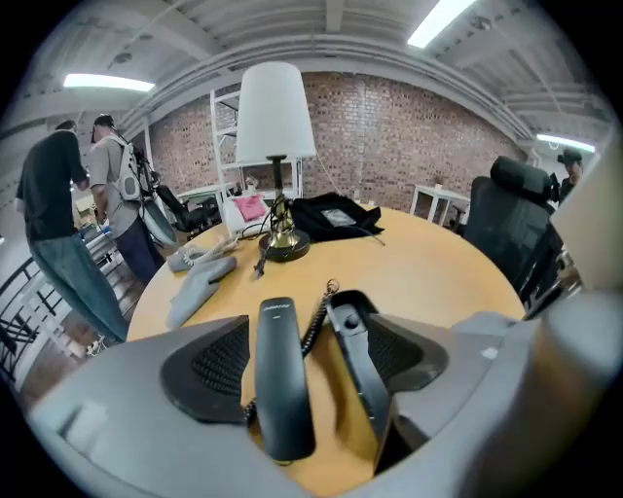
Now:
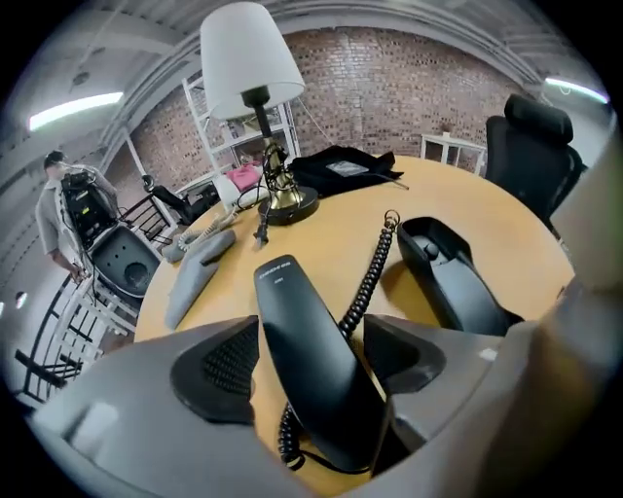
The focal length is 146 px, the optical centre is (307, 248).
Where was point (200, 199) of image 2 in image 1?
[198, 208]
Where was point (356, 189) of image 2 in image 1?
[342, 239]
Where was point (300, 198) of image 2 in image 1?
[295, 242]
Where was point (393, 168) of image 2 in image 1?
[377, 223]
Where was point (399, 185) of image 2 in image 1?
[377, 240]
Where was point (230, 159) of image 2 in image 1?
[236, 177]
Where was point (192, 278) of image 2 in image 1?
[197, 293]
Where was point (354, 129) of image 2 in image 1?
[355, 173]
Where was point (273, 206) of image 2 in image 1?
[272, 244]
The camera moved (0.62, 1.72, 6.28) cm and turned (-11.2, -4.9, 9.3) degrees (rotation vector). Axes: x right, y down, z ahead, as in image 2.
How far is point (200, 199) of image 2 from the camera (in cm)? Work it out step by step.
In image 1: (198, 208)
Lens distortion: too large to triangulate
Depth by eye ≈ 181.7 cm
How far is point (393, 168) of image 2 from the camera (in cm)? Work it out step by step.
In image 1: (377, 223)
Lens distortion: too large to triangulate
Depth by eye ≈ 40.3 cm
